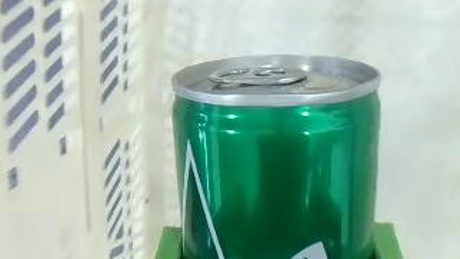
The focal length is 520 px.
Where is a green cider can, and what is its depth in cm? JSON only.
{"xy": [275, 130], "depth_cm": 10.6}
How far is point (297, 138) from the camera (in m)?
0.106
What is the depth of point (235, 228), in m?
0.112
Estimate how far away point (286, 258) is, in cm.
11.1
